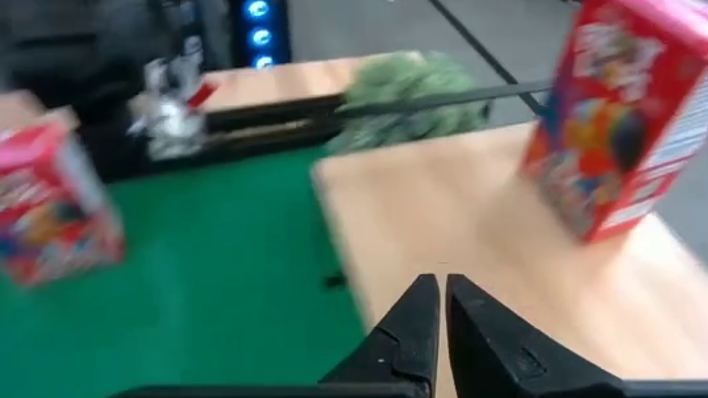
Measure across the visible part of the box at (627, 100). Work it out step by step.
True size ≈ 8.2 cm
Endpoints: (565, 51), (694, 153)
Apparent size = √((694 - 565)² + (153 - 51)²) = 164 px
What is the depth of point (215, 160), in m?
0.463
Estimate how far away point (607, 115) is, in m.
0.209
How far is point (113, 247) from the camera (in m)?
0.368
